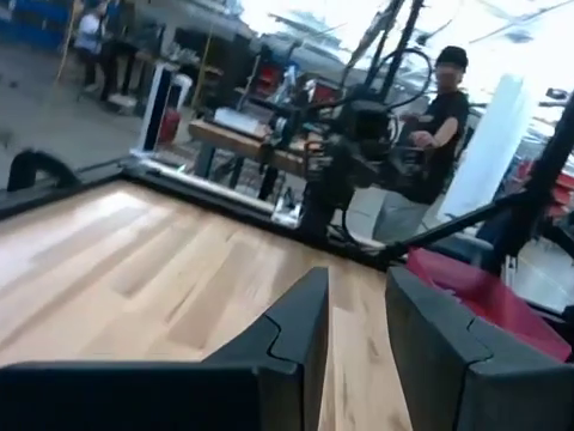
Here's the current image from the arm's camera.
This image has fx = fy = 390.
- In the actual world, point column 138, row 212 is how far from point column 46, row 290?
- 25.1cm
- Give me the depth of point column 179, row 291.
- 45.8cm
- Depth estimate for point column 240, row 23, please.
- 439.6cm
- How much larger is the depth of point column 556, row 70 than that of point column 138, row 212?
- 311.1cm
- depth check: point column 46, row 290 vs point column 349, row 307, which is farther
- Point column 349, row 307
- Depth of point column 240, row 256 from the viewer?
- 59.5cm
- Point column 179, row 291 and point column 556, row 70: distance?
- 467.1cm
